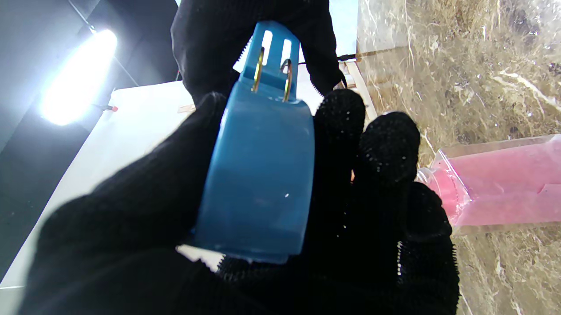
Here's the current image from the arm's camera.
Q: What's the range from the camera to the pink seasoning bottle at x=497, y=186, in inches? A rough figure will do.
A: 7 in.
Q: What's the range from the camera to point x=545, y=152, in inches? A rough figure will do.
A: 7 in.
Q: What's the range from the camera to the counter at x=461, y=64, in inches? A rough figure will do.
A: 12 in.
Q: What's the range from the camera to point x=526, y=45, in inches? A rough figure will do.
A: 9 in.
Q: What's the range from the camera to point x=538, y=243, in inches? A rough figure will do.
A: 9 in.
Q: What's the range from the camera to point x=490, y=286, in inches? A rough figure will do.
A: 12 in.
